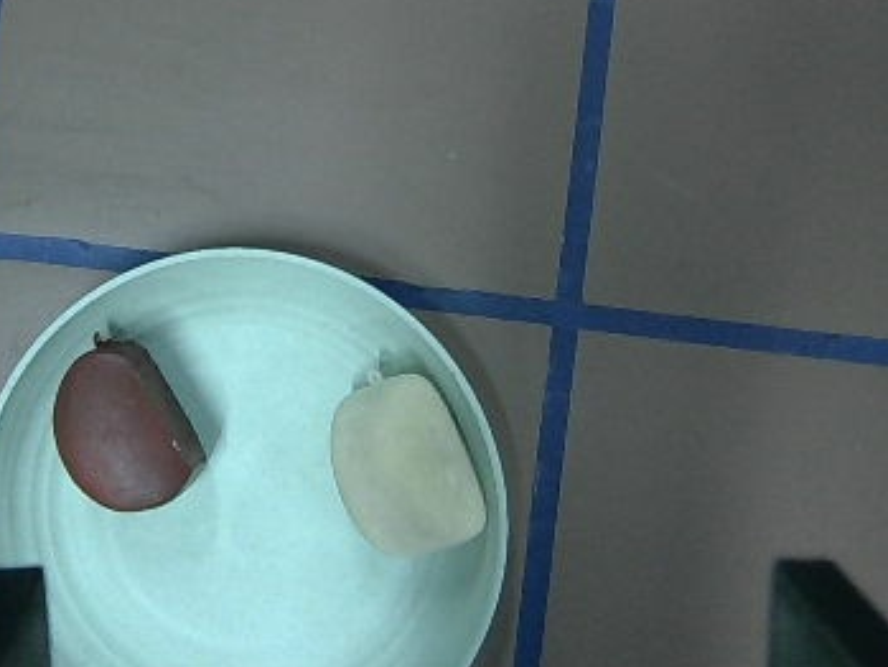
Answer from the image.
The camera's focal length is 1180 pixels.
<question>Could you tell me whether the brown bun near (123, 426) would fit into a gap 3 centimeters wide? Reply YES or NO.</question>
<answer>NO</answer>
